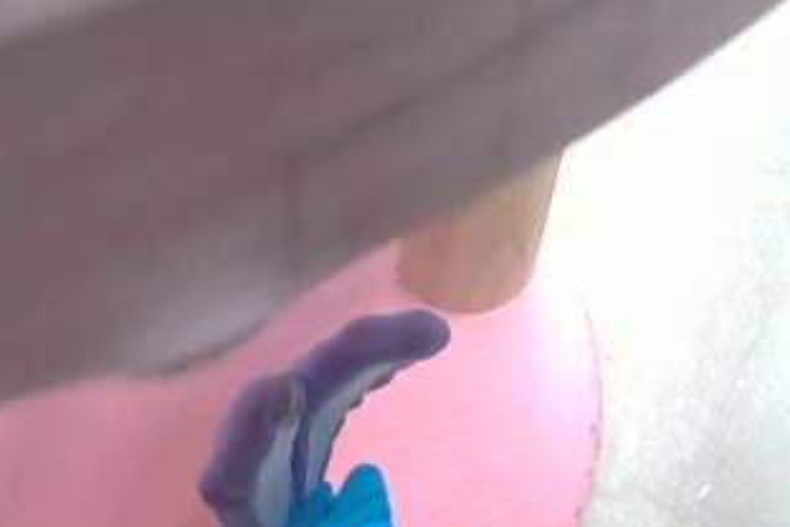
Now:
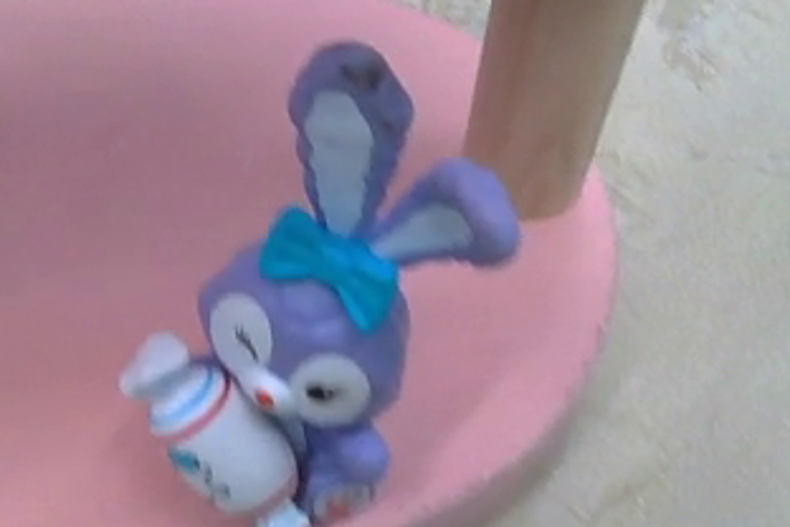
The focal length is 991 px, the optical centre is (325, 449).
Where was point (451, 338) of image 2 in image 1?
[438, 473]
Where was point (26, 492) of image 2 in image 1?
out of view
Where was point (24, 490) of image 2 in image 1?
out of view
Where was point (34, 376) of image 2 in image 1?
out of view
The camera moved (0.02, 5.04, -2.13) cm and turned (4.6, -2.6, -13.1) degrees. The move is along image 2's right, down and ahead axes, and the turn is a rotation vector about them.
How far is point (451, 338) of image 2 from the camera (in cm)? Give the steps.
Same point in image 1: (438, 473)
Lens distortion: small
Without the rotation = (438, 473) rotated by (-4.6, 2.6, 13.1) degrees = (467, 583)
Parallax in y = 583 − 338 = 245 px
Pixels from centre = 583 − 449 = 134 px
Depth = (focal length × move down − pixels from centre × move ahead) ÷ parallax = (991 × 5.04 − 134 × (-2.13)) ÷ 245 = (4994.64 − (-285.42)) ÷ 245 = 5280.06 ÷ 245 = 21.6 cm
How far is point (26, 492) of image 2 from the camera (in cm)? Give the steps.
Same point in image 1: out of view, so can't triangulate
Estimated depth ≈ 19.4 cm
